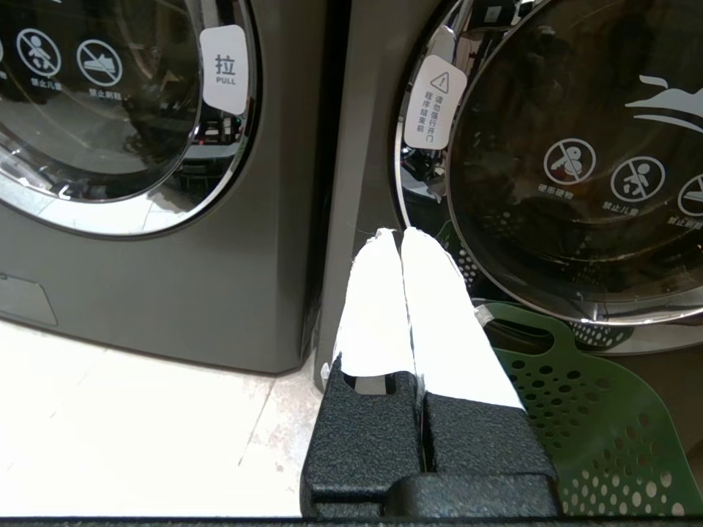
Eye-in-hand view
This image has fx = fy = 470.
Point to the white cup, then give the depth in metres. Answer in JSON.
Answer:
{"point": null, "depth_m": null}
